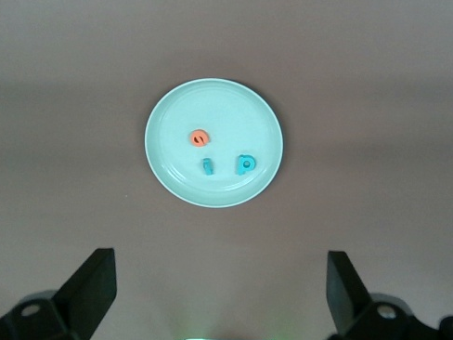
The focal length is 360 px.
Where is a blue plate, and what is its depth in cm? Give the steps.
Pixel: (222, 173)
Edges: (145, 143), (282, 143)
Span in pixels = 282 - 145 = 137 px
Physical span ≈ 19.8 cm
Distance from the camera = focal length · physical span / span in pixels = 360 · 19.8 / 137 = 52.0 cm
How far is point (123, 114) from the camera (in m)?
0.53
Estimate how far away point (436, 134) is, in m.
0.53
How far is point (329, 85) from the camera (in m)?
0.51
